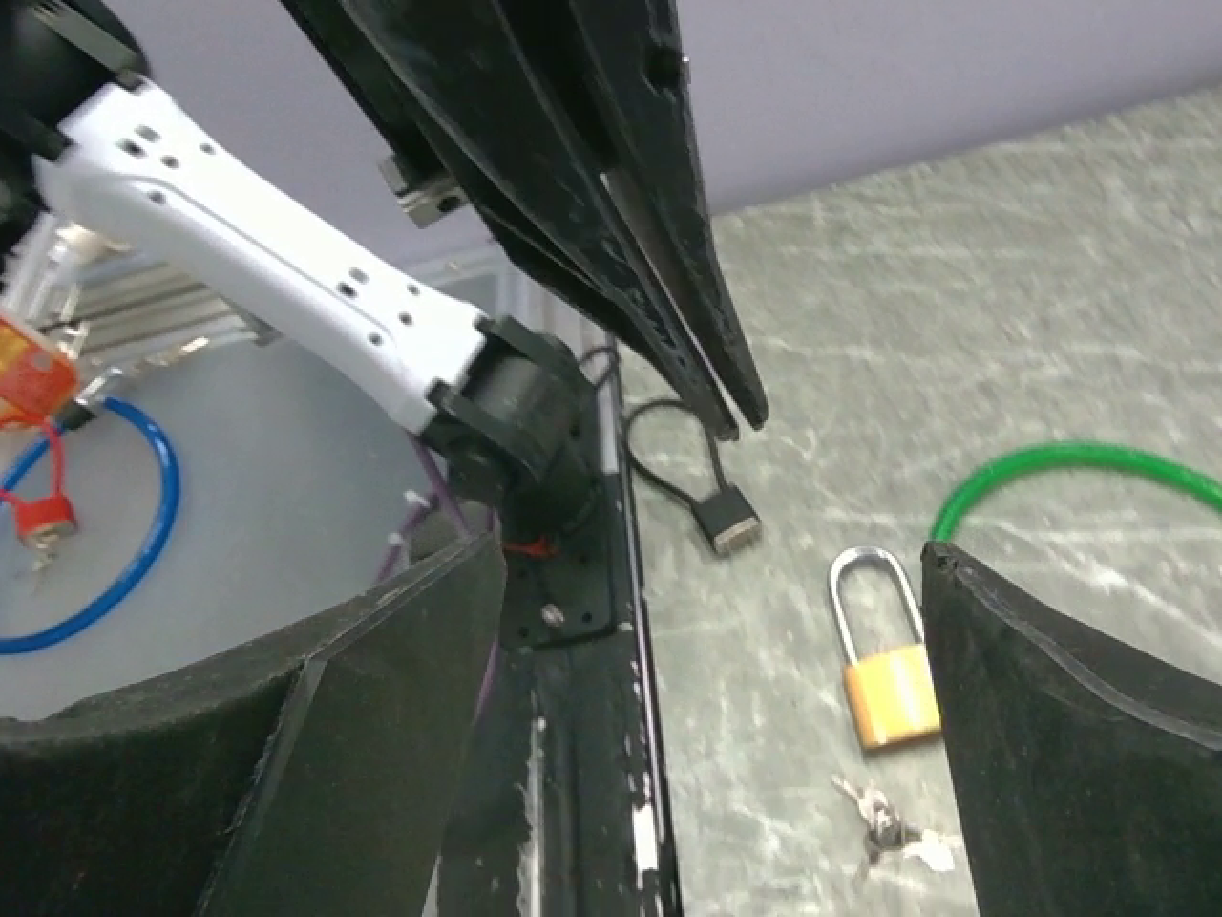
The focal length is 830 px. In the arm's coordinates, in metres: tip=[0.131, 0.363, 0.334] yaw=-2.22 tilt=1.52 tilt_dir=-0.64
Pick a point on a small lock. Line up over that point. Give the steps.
Small lock: pixel (886, 682)
Going straight down, the gripper lands at: (847, 886)
Error right in the image: about 0.028 m
Error up in the image: about 0.092 m
Image right, in the arm's axes = (cos(yaw), sin(yaw)) = (cos(-2.22), sin(-2.22)) = (-0.605, -0.797)
Image up, in the arm's axes = (-sin(yaw), cos(yaw)) = (0.797, -0.605)
Move = error right * image right + error up * image up = 0.028 * (-0.605, -0.797) + 0.092 * (0.797, -0.605) = (0.056, -0.078) m
New position = tip + move = (0.131, 0.363) + (0.056, -0.078) = (0.187, 0.285) m
Distance to move = sqrt(0.056^2 + (-0.078)^2) = 0.096 m
Lined up already (within 0.02 m)? 0.096 >= 0.02, so no
